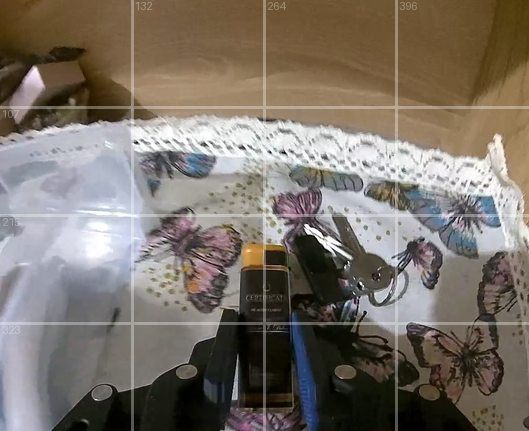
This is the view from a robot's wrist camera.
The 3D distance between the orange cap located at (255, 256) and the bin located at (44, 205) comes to 20 cm.
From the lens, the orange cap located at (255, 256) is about 12 cm away.
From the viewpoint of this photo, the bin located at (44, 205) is 19 cm away.
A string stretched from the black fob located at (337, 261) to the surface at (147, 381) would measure 12 cm.
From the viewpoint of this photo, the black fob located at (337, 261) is 16 cm away.
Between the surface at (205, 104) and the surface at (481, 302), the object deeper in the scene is the surface at (205, 104).
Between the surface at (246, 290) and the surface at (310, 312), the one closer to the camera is the surface at (246, 290).
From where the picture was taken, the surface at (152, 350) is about 12 cm away.
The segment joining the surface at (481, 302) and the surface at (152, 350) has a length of 20 cm.
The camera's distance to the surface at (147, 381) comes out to 11 cm.
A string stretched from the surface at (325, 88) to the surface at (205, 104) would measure 13 cm.
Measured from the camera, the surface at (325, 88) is 25 cm away.
